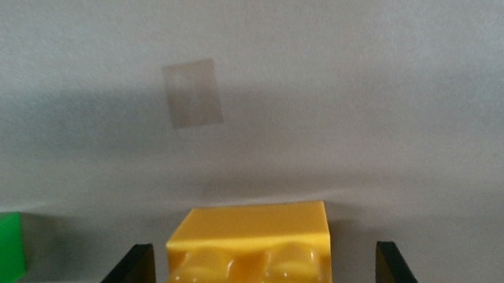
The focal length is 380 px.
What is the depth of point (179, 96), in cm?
17.1
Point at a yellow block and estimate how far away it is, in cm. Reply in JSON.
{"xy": [239, 259], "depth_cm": 14.2}
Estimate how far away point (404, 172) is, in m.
0.175
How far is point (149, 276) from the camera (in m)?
0.145
